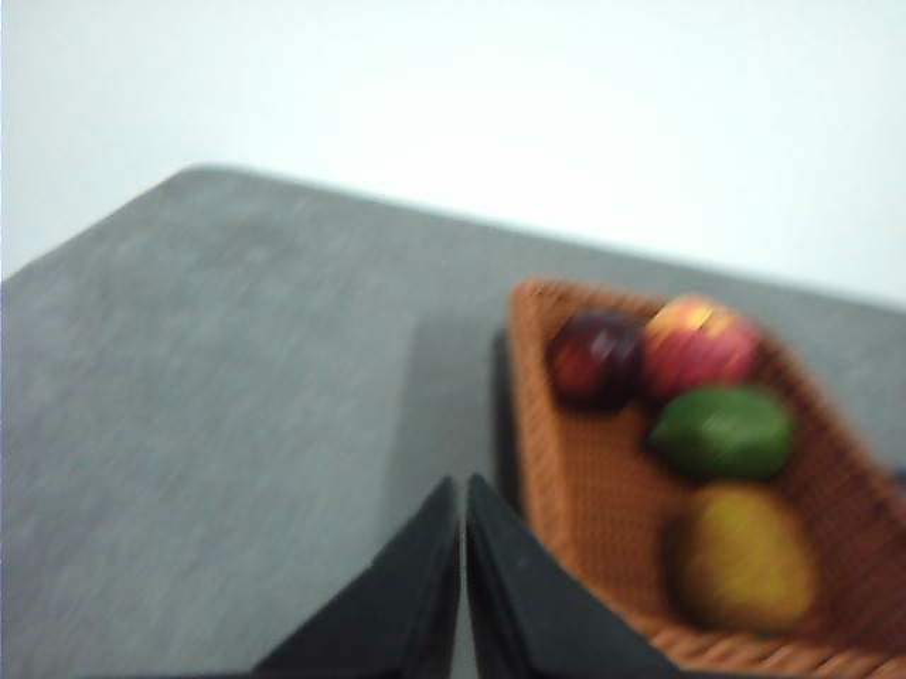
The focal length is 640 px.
Depth aside, aligning with the wicker basket seen at (599, 498) needs a move of 7 cm to the right and 13 cm down.
Measured left/right from the fingertips, the red fruit seen at (596, 350) sits 8 cm to the right.
The green fruit seen at (715, 432) lies roughly 27 cm from the fingertips.
The fingertips would draw even with the red fruit seen at (596, 350) after a forward move of 26 cm.
